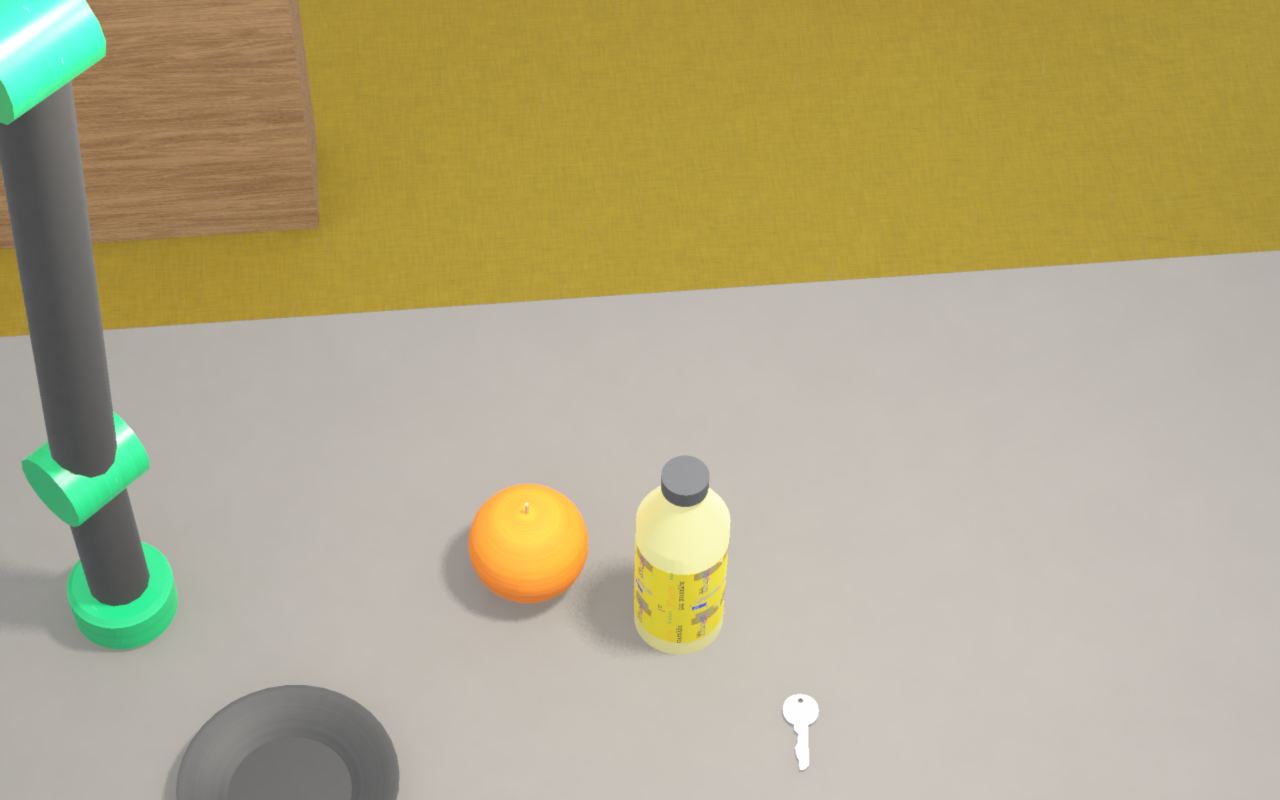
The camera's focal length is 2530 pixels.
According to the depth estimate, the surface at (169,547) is 1.7 metres from the camera.
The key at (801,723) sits 1.7 metres from the camera.
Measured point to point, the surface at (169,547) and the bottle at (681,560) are 0.4 metres apart.
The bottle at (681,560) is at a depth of 1.6 metres.
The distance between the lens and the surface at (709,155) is 3.1 metres.
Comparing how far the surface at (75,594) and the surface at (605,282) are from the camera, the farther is the surface at (605,282).
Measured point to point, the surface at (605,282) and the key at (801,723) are 1.4 metres apart.
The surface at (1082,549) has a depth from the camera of 1.7 metres.
